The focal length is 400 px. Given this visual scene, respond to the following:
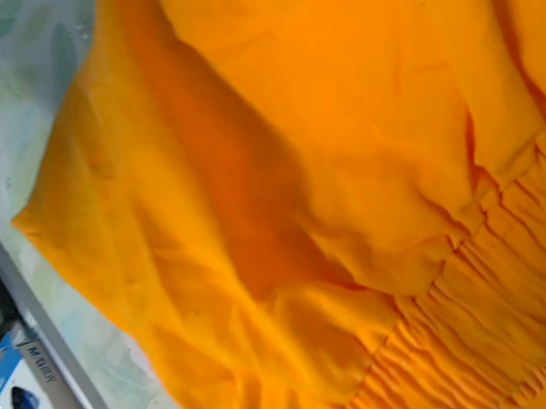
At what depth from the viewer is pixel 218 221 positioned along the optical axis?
16.2cm

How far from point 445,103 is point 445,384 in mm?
85

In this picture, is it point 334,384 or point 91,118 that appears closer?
point 334,384

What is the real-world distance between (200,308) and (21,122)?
234 mm

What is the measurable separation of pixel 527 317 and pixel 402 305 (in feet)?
0.127

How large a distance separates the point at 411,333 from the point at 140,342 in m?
0.115

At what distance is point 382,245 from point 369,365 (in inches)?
1.59

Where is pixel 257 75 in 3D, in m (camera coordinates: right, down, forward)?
(-0.005, -0.051, 0.174)

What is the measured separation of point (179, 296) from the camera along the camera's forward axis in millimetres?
165

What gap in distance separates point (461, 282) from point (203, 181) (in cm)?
10.2

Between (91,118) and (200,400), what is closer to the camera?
(200,400)

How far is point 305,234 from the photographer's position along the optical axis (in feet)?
0.545

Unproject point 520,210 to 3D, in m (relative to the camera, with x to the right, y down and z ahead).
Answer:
(0.071, 0.002, 0.106)

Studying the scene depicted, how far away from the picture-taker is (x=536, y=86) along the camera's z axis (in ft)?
0.332

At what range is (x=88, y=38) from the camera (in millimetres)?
276

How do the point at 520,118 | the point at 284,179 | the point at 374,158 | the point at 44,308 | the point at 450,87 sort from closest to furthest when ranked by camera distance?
the point at 520,118 → the point at 450,87 → the point at 374,158 → the point at 284,179 → the point at 44,308

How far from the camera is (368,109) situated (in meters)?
0.151

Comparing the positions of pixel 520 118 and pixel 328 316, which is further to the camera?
pixel 328 316

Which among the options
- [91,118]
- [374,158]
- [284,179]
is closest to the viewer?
[374,158]

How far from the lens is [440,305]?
0.397 ft

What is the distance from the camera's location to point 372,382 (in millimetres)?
132

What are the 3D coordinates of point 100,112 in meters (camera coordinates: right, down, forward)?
(-0.070, -0.036, 0.184)

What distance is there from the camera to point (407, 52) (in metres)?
0.137
